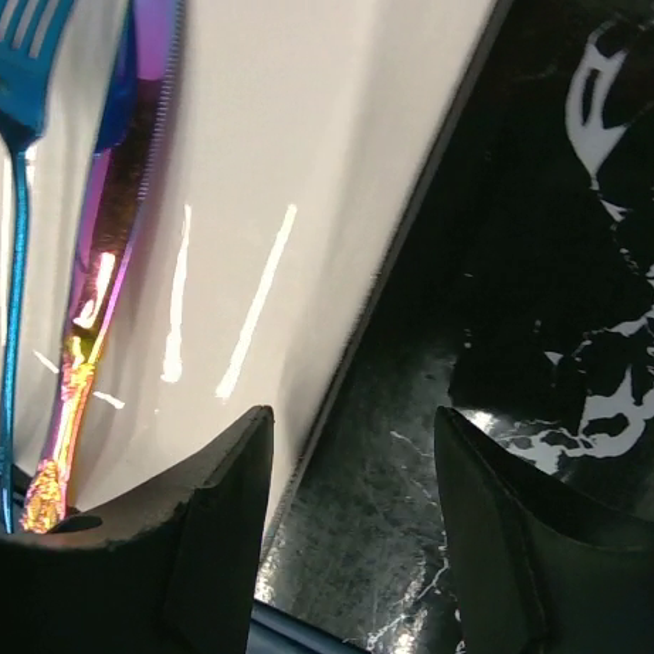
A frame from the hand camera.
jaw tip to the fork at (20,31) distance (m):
0.126
